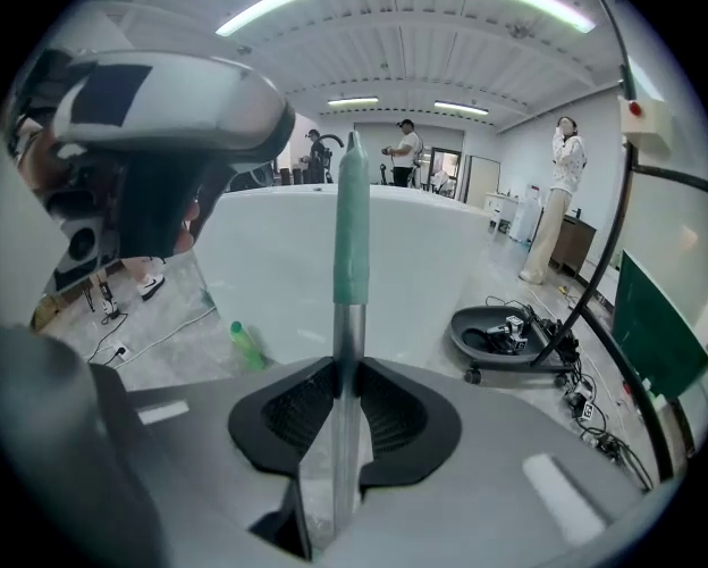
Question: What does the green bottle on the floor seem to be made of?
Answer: It seems to be made of plastic.

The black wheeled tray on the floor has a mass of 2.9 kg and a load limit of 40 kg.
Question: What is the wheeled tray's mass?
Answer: 2.9 kg

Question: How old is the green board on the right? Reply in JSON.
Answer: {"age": null, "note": "can't tell from the photo"}

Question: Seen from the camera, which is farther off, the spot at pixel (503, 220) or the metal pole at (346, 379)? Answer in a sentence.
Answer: Of the pair the spot at pixel (503, 220) and the metal pole at (346, 379), the one farther out is the spot at pixel (503, 220).

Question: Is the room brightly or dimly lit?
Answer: Brightly lit, by ceiling lights

